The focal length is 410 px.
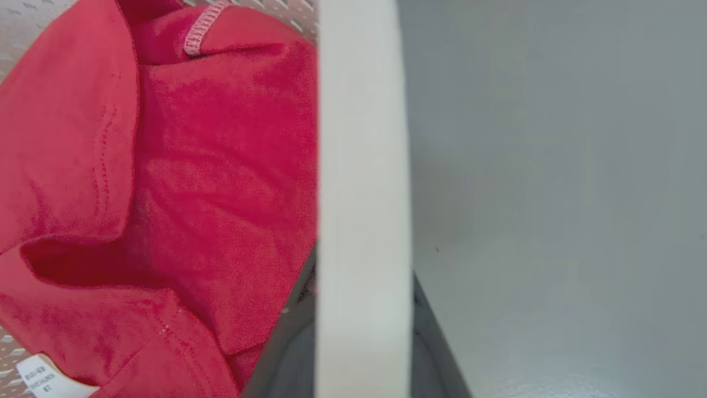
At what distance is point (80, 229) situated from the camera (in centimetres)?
15.8

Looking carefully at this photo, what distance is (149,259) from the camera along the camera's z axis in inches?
6.48

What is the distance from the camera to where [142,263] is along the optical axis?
165 mm

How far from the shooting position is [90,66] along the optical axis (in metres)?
0.160

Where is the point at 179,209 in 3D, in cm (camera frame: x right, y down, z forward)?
(-7.0, 0.4, 16.4)

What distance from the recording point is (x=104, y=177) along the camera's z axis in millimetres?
155

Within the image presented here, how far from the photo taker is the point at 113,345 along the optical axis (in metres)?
0.154

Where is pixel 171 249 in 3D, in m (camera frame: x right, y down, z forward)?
(-0.073, 0.020, 0.164)

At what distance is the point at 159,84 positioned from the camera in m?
0.163

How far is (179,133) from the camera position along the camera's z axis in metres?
0.164

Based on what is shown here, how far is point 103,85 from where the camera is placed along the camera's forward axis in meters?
0.159
